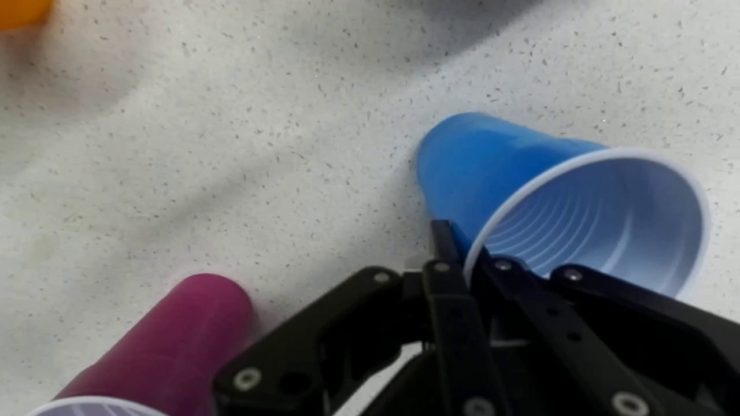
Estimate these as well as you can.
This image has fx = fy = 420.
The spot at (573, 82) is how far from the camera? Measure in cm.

Approximately 23.5cm.

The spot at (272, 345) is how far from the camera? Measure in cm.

Approximately 9.5cm.

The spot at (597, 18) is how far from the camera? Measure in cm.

Approximately 22.1cm.

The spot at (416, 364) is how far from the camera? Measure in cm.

Approximately 9.2cm.

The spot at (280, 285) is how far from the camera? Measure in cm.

Approximately 28.8cm.

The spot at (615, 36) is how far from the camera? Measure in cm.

Approximately 22.5cm.

